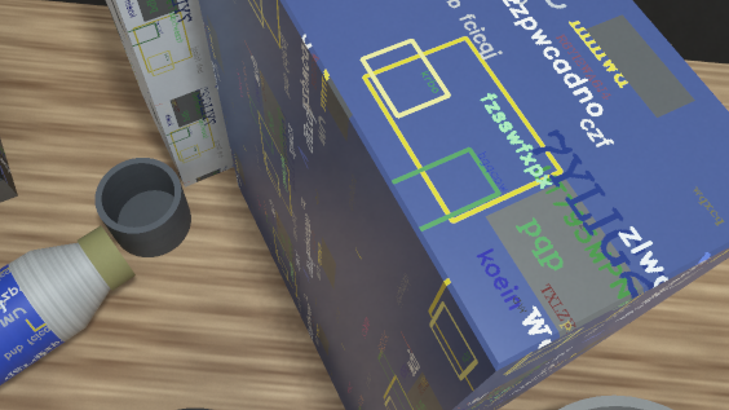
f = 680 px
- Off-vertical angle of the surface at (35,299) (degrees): 68°
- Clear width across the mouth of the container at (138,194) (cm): 3.6 cm
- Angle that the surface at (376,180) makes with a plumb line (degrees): 1°
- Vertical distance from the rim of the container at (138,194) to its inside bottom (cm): 3.1 cm
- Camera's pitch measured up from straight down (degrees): 26°
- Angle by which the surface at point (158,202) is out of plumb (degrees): 90°
